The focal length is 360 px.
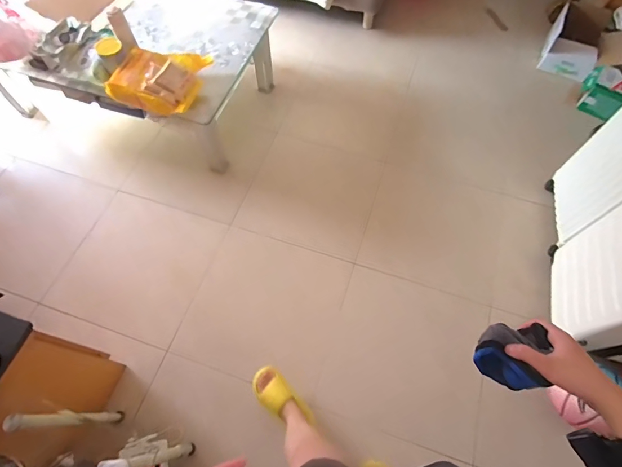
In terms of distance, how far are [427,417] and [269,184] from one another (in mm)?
1177

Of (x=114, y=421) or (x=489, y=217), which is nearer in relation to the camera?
(x=114, y=421)

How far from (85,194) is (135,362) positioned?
33.47 inches

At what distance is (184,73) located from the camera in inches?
53.02

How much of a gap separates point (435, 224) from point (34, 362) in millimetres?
1605

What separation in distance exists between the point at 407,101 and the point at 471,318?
1208mm

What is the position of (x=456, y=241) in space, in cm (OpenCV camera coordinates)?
(70.0, 3.9, 172.2)

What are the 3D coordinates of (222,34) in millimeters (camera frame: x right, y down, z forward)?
(-382, -861, 1554)

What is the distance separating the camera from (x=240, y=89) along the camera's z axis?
6.201 ft

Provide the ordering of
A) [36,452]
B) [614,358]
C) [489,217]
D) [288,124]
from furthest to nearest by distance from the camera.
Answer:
[288,124]
[489,217]
[614,358]
[36,452]

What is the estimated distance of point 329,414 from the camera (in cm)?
127.7

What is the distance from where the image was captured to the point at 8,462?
28.33 inches

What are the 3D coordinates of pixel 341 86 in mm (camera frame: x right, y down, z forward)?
(175, -837, 2045)

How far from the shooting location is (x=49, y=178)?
171.5cm

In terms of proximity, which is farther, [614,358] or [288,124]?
[288,124]

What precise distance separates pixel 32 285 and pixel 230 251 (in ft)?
2.603

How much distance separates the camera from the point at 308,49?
6.896 feet

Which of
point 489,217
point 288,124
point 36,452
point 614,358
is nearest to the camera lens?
point 36,452

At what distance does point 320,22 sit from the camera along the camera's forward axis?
210.3cm

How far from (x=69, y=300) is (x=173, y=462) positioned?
772 millimetres

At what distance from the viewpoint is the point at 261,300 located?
1471 millimetres

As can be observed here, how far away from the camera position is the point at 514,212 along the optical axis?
5.499 ft
